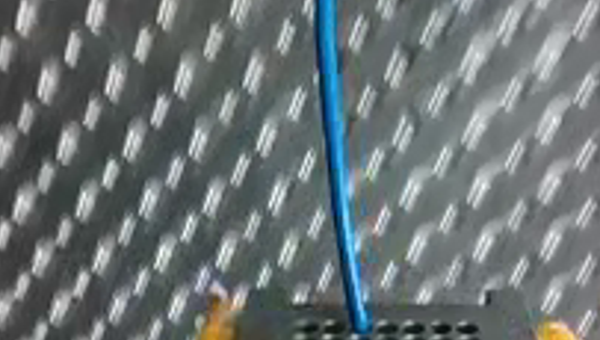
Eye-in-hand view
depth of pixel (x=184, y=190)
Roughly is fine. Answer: about 27 cm
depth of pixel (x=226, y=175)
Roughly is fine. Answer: about 27 cm
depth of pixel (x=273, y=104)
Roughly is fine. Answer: about 25 cm
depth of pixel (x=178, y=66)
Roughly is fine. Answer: about 25 cm
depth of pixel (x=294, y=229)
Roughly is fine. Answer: about 27 cm
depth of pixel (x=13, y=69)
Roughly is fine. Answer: about 26 cm
